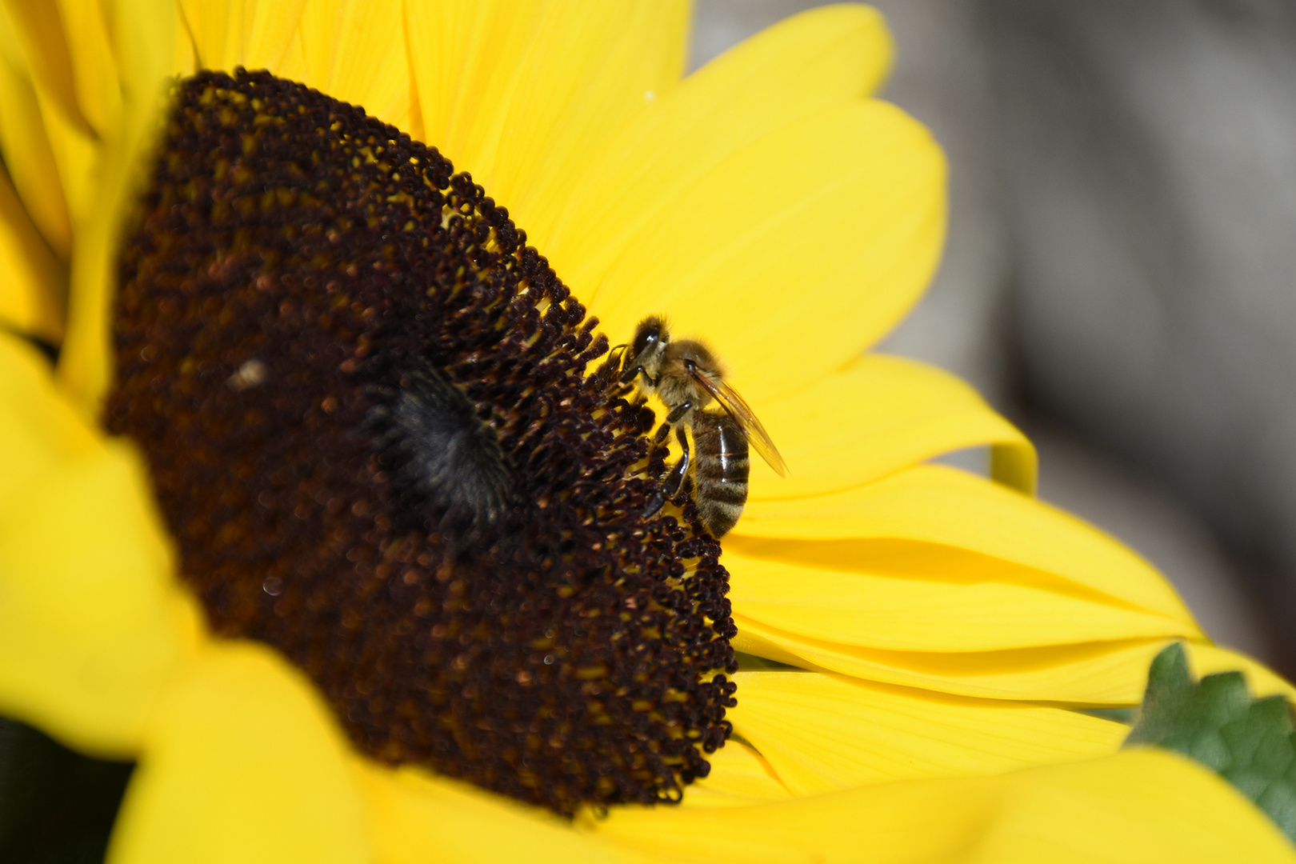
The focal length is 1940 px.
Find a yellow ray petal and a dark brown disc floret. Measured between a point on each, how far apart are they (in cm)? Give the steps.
Yellow ray petal: pixel (928, 600), depth ≈ 11.7 cm
Dark brown disc floret: pixel (407, 459), depth ≈ 9.8 cm
Gap across the image ≈ 3.0 cm
Depth gap = 11.7 - 9.8 = 1.9 cm
Straight-line distance = sqrt(gap across the image^2 + depth gap^2) = sqrt(3.0^2 + 1.9^2) = 3.6 cm
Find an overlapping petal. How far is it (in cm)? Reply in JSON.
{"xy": [900, 731], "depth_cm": 11.1}
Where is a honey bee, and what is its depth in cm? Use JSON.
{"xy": [709, 426], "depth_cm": 12.4}
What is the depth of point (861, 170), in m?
0.124
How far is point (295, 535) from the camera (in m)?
0.091
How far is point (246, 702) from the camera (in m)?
0.077
